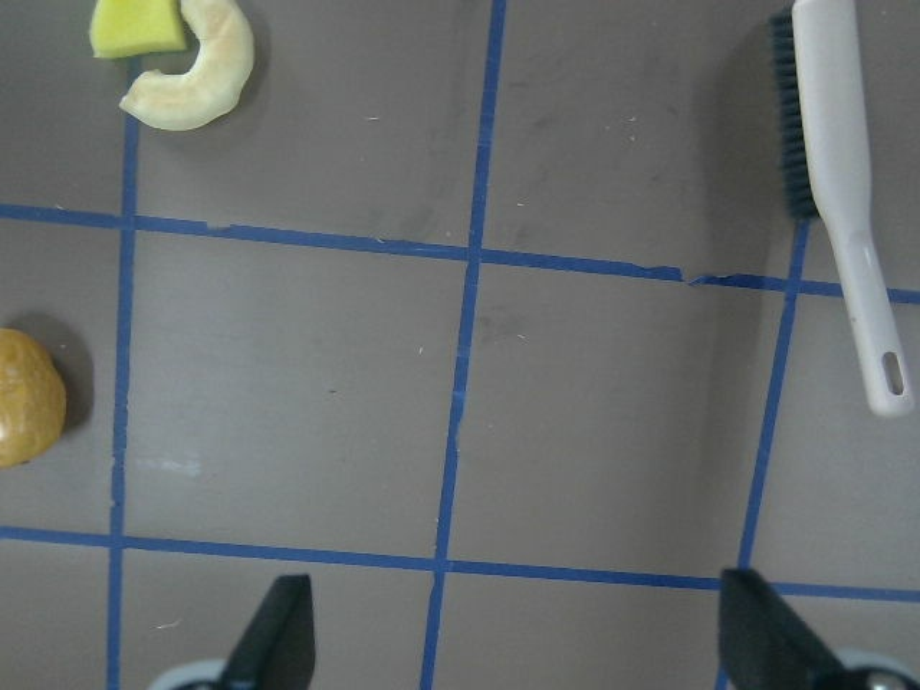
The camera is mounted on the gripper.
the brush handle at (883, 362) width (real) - 2.5 cm
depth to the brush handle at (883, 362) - 42.5 cm
